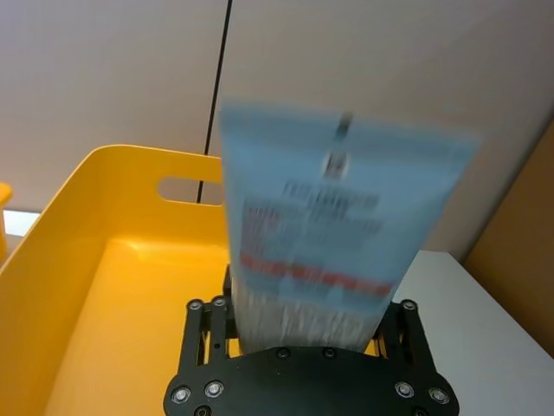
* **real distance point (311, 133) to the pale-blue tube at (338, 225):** 3.0 centimetres
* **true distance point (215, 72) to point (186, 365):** 31.7 centimetres
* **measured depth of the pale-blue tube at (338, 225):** 10.1 centimetres
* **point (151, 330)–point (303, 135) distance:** 28.3 centimetres
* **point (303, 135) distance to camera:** 8.5 centimetres
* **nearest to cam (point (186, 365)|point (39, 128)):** point (186, 365)
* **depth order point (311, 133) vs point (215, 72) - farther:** point (215, 72)
